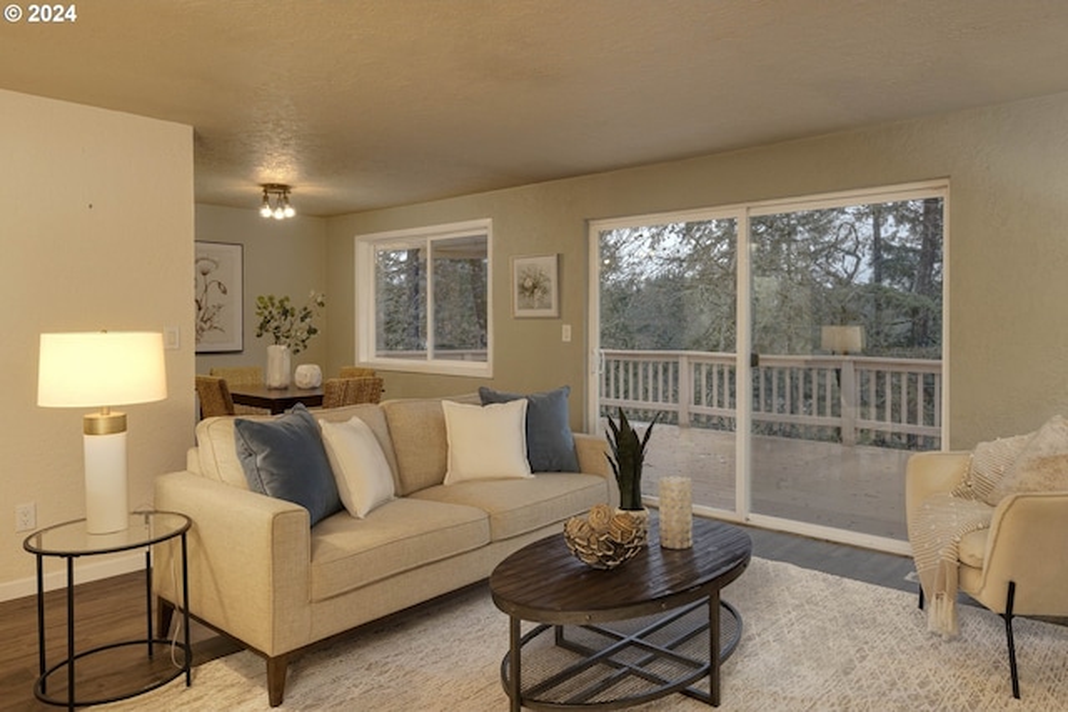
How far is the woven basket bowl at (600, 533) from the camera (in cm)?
249.4
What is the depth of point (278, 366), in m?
5.398
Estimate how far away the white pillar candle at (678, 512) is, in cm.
276.6
